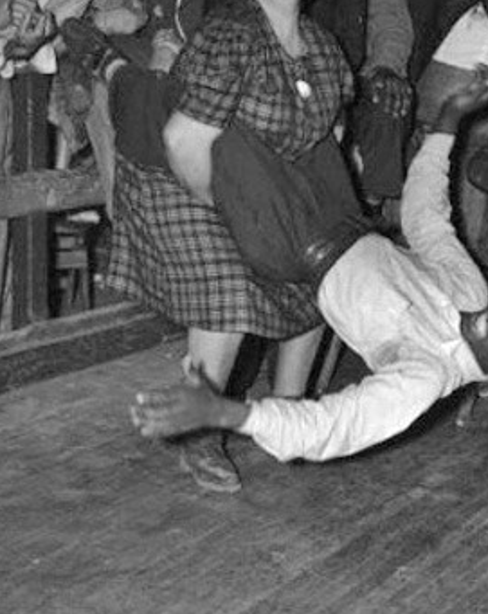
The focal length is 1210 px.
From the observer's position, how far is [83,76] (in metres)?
4.90

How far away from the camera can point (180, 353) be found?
558 centimetres

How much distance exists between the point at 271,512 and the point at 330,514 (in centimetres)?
20

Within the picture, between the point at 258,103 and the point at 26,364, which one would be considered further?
the point at 26,364

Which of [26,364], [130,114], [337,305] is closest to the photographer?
[337,305]

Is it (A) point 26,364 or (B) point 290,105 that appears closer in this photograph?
(B) point 290,105

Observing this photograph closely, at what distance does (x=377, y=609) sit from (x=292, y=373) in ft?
3.67

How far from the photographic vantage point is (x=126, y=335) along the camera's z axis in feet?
17.8

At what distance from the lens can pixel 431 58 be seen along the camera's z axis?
5.59 meters

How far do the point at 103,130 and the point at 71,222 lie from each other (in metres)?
1.34

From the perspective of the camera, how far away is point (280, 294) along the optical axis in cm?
408

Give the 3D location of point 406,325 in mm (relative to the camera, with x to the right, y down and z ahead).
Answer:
(445, 49, 3332)

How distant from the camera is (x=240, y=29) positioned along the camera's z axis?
3.68 m

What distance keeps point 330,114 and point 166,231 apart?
0.66 m

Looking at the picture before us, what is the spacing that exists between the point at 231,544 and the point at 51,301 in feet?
10.5

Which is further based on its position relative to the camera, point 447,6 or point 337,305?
point 447,6

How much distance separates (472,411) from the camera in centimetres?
511

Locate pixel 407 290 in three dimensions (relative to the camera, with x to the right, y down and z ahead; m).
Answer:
(0.47, -0.05, 3.45)

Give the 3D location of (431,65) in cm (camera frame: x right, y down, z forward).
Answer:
(87, -112, 558)

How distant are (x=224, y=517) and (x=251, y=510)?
0.37 ft

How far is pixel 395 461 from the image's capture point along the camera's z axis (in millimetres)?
4584

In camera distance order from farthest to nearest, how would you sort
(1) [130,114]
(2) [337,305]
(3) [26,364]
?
1. (3) [26,364]
2. (1) [130,114]
3. (2) [337,305]

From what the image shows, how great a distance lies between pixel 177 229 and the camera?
3.97 meters
